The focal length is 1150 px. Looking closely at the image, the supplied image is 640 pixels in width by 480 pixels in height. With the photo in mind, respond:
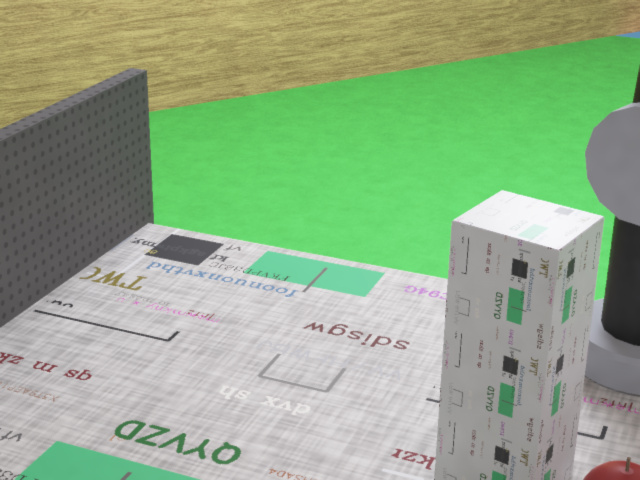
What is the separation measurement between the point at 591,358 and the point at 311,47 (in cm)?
335.4

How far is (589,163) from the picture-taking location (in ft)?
3.023

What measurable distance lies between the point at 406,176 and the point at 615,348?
2.474m

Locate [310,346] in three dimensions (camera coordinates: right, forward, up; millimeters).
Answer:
(-8, 1024, -95)

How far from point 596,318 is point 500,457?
25.3 cm

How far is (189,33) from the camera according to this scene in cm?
392.4

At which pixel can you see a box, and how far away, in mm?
(516, 339), 756 mm

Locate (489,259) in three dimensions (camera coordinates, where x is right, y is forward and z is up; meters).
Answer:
(0.110, 0.749, -0.013)

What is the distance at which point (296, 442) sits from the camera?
2.907 feet

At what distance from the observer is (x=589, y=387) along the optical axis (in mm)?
967

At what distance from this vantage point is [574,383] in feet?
2.634

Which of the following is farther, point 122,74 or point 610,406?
point 122,74

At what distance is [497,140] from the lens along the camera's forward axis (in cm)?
372.8

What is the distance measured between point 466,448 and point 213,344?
0.295 m

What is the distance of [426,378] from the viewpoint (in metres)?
0.976

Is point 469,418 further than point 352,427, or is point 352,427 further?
point 352,427

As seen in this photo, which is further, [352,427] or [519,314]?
[352,427]

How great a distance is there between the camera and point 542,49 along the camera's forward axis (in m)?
4.801
